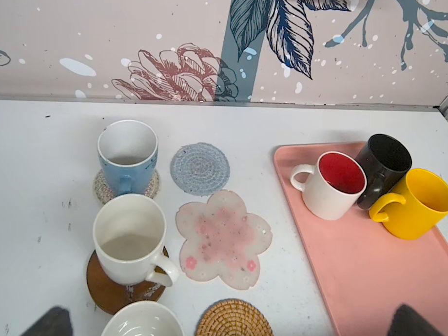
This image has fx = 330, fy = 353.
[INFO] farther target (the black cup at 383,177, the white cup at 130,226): The black cup.
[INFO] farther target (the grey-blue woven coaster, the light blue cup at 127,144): The grey-blue woven coaster.
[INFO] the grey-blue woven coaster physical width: 10.6 cm.
